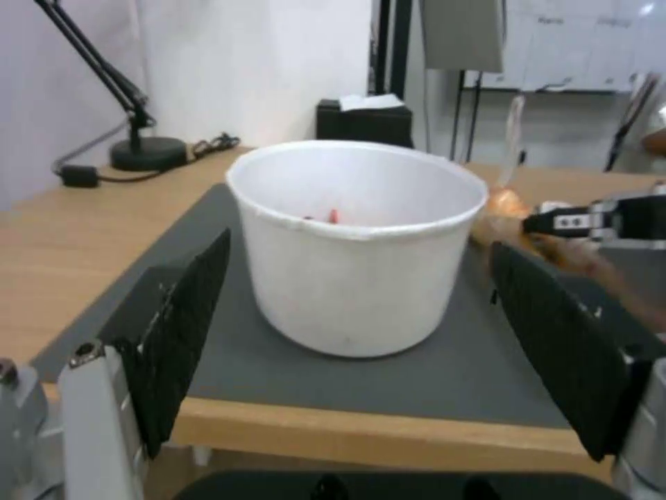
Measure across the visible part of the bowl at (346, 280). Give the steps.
True span ≈ 21.9 cm
Opposite edges: (338, 356), (361, 142)
Span in pixels = sqrt((361 - 338)^2 + (356 - 142)^2) = 215 px
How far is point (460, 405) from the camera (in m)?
0.24
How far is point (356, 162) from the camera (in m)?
0.41
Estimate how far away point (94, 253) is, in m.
0.38
